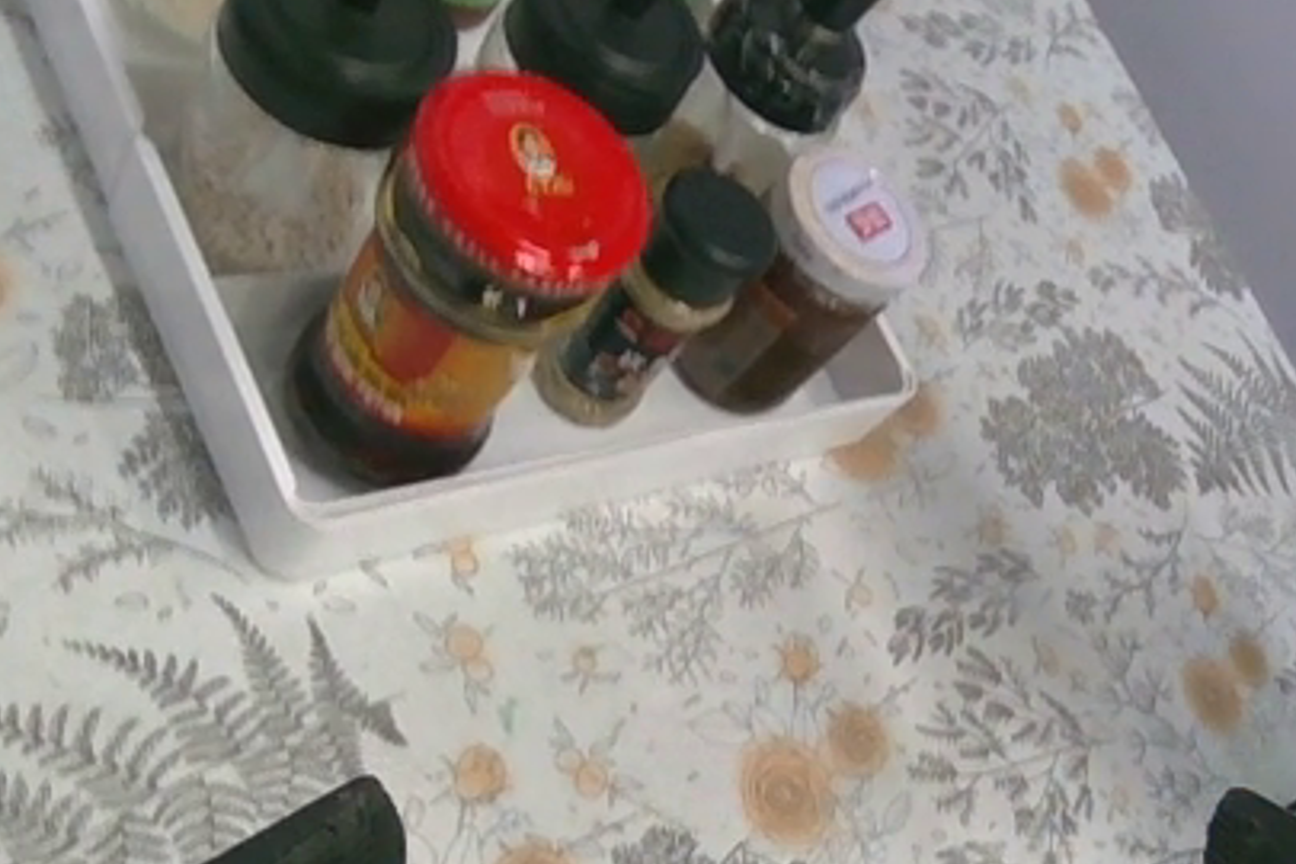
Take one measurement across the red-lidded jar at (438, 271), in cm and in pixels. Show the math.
Actual size ≈ 5.2 cm
Edge pixels: (372, 238), (555, 331)
Size in pixels = √((555 - 372)² + (331 - 238)²) = 205 px
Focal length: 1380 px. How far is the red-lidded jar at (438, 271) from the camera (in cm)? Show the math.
Depth = focal length · actual size / size in pixels = 1380 · 5.2 / 205 = 35.0 cm
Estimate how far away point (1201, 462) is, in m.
0.737
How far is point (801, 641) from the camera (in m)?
0.533
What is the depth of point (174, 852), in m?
0.376
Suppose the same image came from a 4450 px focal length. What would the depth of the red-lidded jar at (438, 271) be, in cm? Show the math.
Depth = focal length · actual size / size in pixels = 4450 · 5.2 / 205 = 112.9 cm
